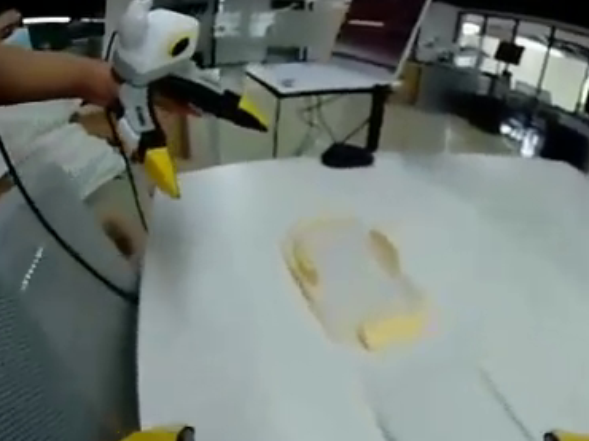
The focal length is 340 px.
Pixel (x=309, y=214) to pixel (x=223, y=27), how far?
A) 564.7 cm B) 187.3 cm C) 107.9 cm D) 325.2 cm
A) 564.7 cm
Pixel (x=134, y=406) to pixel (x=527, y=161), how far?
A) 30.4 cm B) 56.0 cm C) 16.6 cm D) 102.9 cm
D) 102.9 cm
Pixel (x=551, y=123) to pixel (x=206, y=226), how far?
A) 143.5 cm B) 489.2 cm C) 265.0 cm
B) 489.2 cm
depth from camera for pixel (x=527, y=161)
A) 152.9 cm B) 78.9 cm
B) 78.9 cm
